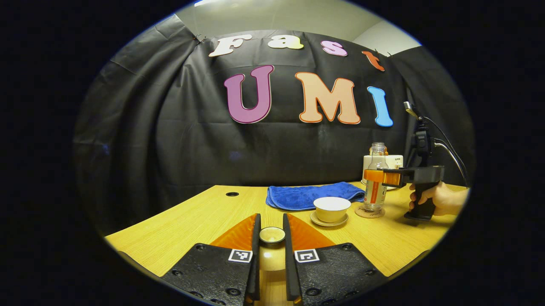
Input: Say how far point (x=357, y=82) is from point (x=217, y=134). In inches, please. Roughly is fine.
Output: 35 inches
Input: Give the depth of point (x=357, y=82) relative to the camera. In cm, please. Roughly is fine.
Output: 59 centimetres
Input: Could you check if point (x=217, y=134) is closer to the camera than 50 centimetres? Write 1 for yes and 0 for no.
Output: 0
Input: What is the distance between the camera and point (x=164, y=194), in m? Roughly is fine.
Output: 0.50 metres
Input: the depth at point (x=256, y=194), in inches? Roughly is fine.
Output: 21 inches
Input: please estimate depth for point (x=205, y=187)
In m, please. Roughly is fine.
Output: 0.63 metres
